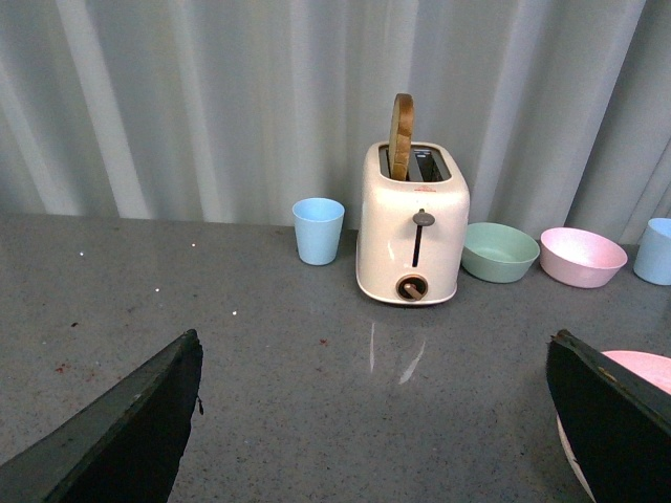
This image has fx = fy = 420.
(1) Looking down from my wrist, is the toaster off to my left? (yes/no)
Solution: no
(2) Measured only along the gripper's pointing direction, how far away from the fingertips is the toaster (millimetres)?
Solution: 363
